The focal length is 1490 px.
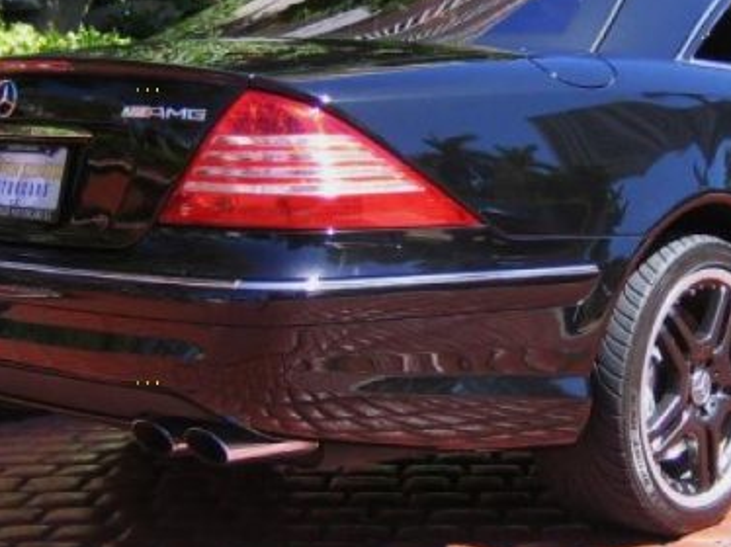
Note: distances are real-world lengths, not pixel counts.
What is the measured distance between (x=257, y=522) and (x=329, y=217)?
1282 mm

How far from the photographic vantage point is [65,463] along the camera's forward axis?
4.69 meters

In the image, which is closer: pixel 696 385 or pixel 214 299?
pixel 214 299

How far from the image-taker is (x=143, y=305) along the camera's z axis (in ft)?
10.1

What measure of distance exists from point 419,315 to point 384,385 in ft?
0.55

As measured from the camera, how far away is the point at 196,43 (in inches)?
147

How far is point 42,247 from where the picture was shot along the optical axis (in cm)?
337

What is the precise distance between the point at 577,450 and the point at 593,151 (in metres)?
0.71

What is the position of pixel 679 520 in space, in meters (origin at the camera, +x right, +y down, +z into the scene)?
(0.78, 0.62, 3.65)

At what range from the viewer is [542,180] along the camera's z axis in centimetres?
328

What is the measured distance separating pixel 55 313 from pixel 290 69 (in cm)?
72

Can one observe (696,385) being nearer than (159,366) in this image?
No

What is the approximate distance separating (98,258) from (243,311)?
1.37 ft

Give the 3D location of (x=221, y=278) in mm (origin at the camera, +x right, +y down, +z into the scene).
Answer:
(-283, 10, 3013)

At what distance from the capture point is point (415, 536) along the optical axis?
3.88 metres

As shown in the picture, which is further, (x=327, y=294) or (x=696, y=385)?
(x=696, y=385)

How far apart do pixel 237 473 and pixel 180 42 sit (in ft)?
4.30

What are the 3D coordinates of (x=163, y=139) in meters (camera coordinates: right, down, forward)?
(-0.42, -0.28, 3.15)

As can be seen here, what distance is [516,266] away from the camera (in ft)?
10.6

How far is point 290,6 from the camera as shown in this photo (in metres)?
4.22

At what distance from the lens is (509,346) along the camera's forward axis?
3.25m
